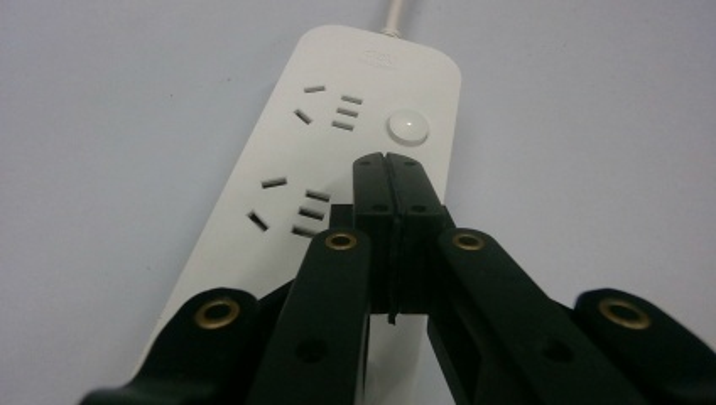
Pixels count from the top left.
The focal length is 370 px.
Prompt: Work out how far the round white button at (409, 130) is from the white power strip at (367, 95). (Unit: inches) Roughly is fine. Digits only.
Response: 1

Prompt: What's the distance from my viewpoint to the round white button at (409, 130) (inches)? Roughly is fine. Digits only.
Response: 5

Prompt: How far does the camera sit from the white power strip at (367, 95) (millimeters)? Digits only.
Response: 141

